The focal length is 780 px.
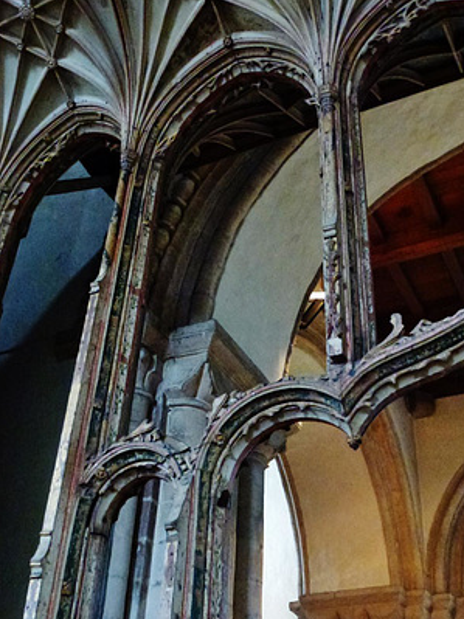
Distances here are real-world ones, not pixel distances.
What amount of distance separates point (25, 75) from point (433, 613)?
7515 millimetres

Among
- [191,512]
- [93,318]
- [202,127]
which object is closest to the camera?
[191,512]

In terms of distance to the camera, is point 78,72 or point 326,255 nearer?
point 326,255

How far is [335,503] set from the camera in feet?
32.6

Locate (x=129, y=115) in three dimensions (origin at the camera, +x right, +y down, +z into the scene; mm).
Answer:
(-693, -1313, 5186)

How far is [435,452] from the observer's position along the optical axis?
34.1ft

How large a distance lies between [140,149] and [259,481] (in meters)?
2.29

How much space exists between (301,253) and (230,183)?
798 millimetres

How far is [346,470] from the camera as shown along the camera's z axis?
9795 mm

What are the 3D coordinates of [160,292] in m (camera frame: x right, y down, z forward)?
(-0.49, -0.12, 5.28)

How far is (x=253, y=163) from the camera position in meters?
5.71

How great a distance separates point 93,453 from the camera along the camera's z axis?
12.9 ft

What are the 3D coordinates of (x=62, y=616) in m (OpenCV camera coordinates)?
(-0.76, 1.38, 3.52)

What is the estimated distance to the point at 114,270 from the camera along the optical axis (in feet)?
14.9

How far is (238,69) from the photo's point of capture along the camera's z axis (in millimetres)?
5014

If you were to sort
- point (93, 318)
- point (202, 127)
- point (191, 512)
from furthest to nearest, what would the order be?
point (202, 127) > point (93, 318) > point (191, 512)

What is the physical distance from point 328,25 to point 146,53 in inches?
51.9

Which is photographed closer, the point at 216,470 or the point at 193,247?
the point at 216,470

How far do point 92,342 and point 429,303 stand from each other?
6199 mm

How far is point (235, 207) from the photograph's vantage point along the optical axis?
5.61 metres

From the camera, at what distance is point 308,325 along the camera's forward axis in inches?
359

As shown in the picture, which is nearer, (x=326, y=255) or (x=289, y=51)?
(x=326, y=255)

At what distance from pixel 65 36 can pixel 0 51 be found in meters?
0.60
